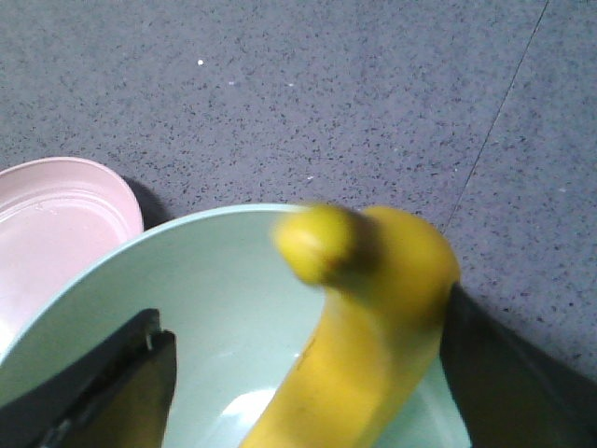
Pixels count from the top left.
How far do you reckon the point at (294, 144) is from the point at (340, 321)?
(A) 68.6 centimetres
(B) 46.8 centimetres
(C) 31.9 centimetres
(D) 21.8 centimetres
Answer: (D)
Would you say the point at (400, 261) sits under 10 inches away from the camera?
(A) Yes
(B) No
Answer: (A)
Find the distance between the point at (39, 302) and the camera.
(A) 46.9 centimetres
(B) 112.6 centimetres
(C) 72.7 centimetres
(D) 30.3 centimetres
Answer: (D)
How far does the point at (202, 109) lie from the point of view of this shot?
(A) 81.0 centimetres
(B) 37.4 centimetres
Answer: (B)
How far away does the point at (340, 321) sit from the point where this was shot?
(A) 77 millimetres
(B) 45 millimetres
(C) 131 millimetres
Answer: (C)
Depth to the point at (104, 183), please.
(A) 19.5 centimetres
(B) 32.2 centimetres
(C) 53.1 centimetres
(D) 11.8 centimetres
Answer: (B)
